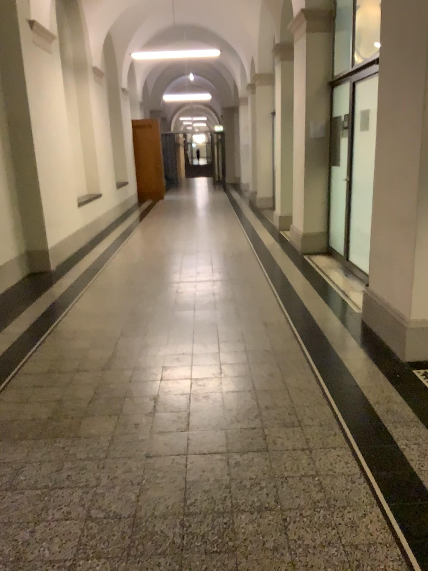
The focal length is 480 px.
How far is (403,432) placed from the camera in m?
2.44

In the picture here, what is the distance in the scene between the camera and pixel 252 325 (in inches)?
158

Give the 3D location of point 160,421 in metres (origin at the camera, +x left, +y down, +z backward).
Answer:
(0.30, 0.77, -2.66)

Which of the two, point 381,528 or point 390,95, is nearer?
point 381,528

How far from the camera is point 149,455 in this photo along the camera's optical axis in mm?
2367

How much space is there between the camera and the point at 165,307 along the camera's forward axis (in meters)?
4.55

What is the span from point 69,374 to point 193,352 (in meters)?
0.89

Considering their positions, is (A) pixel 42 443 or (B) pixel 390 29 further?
(B) pixel 390 29

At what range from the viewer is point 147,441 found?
97.5 inches

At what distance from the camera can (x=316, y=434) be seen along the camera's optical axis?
248cm

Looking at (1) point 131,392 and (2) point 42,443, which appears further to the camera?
(1) point 131,392

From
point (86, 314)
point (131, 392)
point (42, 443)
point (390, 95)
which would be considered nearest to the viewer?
point (42, 443)

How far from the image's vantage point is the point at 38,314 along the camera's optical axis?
4.44 m

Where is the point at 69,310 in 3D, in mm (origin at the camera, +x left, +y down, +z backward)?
(1412, 254, -4625)

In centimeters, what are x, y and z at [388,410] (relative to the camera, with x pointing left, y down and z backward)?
(-96, 70, -266)

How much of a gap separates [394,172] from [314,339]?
4.45 feet

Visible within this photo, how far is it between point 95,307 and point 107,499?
2.75 metres

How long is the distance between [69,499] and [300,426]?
3.98 feet

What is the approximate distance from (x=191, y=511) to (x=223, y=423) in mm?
664

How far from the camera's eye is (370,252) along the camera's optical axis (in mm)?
3623

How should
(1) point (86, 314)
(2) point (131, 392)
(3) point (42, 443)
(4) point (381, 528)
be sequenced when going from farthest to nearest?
(1) point (86, 314), (2) point (131, 392), (3) point (42, 443), (4) point (381, 528)

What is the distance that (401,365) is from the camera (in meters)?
3.14

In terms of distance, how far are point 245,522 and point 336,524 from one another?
362 millimetres
